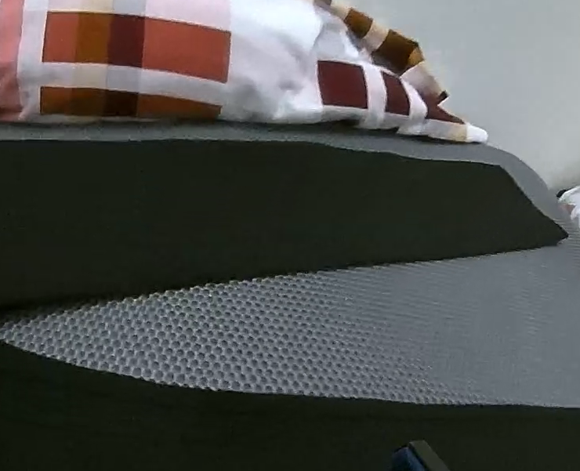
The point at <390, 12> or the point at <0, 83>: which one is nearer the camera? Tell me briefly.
Closer: the point at <0, 83>

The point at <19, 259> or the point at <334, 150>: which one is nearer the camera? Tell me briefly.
Closer: the point at <19, 259>

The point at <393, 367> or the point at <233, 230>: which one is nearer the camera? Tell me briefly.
Closer: the point at <393, 367>

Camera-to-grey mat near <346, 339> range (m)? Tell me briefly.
0.292 m, roughly.

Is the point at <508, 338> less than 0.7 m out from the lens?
Yes

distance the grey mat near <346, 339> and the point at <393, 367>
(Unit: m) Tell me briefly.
Somewhere around 0.034 m.

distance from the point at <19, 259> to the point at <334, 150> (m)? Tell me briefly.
roughly 0.307 m

